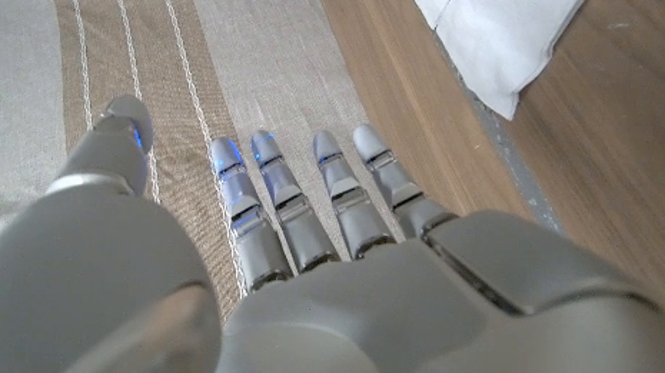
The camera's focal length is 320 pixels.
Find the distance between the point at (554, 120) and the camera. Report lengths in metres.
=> 0.215 metres
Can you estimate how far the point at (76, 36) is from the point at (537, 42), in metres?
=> 0.865 metres
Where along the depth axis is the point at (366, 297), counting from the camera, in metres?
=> 0.068 metres
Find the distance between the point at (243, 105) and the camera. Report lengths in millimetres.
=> 585 millimetres
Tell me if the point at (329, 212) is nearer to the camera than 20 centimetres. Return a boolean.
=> false
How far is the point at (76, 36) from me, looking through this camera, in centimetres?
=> 64.3 centimetres
